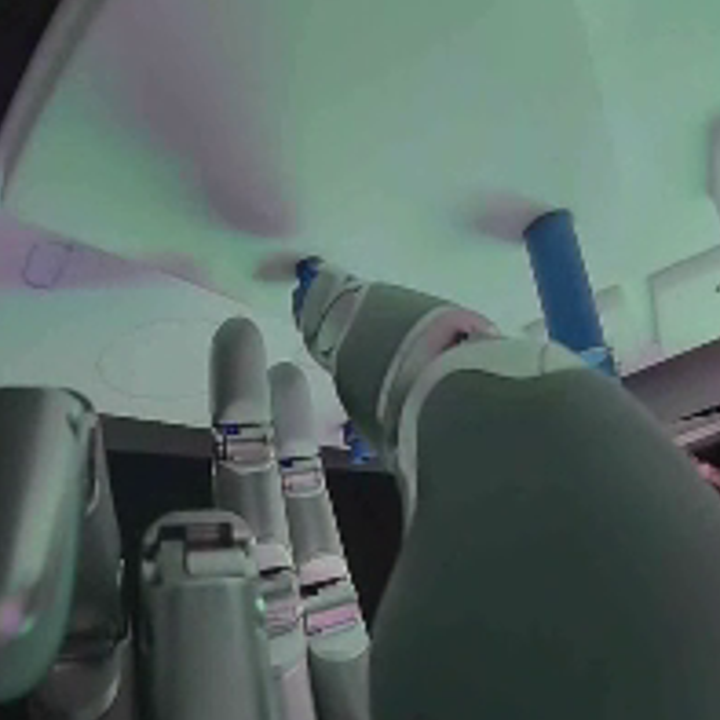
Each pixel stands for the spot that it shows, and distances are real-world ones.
**Question:** How much is the distance from point (677, 52) to point (707, 301)?
**Answer:** 6.7 inches

**Question:** I'd like the distance from the camera to point (677, 133).
**Answer:** 5.2 inches

**Question:** How far is point (677, 52) from where the picture was taken?
**Answer:** 4.2 inches

**Question:** Work out whether point (707, 301) or point (623, 118) is the more distant one.
**Answer:** point (707, 301)

